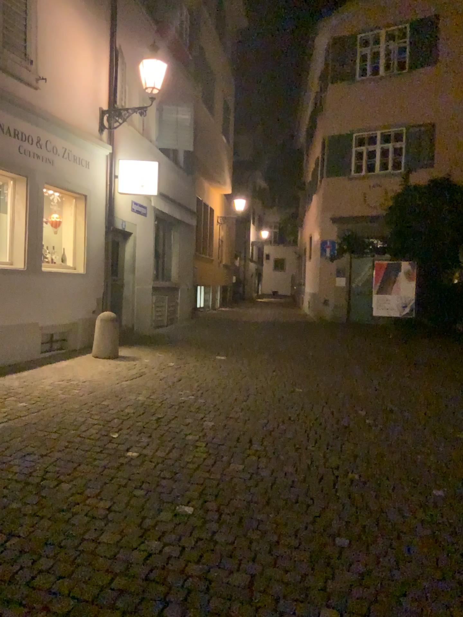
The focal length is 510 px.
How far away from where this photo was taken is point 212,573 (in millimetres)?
2514

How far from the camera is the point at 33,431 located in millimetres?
4227

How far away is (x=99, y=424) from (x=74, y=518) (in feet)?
5.33

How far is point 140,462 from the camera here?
380 cm

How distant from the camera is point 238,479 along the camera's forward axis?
3648mm

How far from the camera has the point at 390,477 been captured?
12.8 feet

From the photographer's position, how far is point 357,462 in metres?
4.14

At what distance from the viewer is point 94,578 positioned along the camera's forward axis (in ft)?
7.93

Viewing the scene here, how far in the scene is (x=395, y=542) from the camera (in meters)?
2.95

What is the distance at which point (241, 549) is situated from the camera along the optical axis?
2.74m

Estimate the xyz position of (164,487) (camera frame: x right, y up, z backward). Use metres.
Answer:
(-0.45, -1.25, -3.44)

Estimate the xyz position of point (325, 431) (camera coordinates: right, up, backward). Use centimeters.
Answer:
(91, -124, -487)

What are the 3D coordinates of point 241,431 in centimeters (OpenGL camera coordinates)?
(10, -119, -468)

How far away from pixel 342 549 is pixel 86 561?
1372mm
